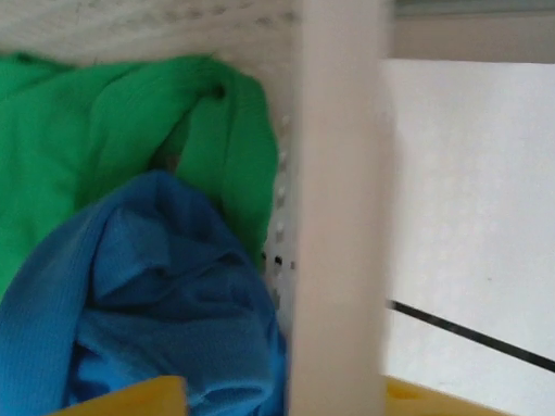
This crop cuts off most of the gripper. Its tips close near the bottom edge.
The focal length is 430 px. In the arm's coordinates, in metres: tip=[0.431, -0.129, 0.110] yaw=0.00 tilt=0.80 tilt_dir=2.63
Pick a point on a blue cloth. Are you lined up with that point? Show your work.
Blue cloth: at (142, 289)
Going straight down, the gripper lands at: (431, 307)
Offset right in the image ≈ -0.063 m
Offset up in the image ≈ 0.013 m
Image right, in the arm's axes = (cos(yaw), sin(yaw)) = (cos(0.00), sin(0.00)) = (1.000, 0.000)
Image up, in the arm's axes = (-sin(yaw), cos(yaw)) = (0.000, 1.000)
Move = offset right × image right + offset up × image up = -0.063 × (1.000, 0.000) + 0.013 × (0.000, 1.000) = (-0.063, 0.013) m
New position = tip + move = (0.431, -0.129) + (-0.063, 0.013) = (0.368, -0.116) m
Distance to move = √((-0.063)² + 0.013²) = 0.064 m
Lined up (within 0.02 m)? 0.064 ≥ 0.02, so no
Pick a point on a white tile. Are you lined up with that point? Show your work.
White tile: at (500, 255)
Going straight down, the gripper lands at: (431, 307)
Offset right in the image ≈ 0.023 m
Offset up in the image ≈ 0.022 m
Image right, in the arm's axes = (cos(yaw), sin(yaw)) = (cos(0.00), sin(0.00)) = (1.000, 0.000)
Image up, in the arm's axes = (-sin(yaw), cos(yaw)) = (0.000, 1.000)
Move = offset right × image right + offset up × image up = 0.023 × (1.000, 0.000) + 0.022 × (0.000, 1.000) = (0.023, 0.022) m
New position = tip + move = (0.431, -0.129) + (0.023, 0.022) = (0.454, -0.107) m
Distance to move = √(0.023² + 0.022²) = 0.032 m
Lined up (within 0.02 m)? 0.032 ≥ 0.02, so no
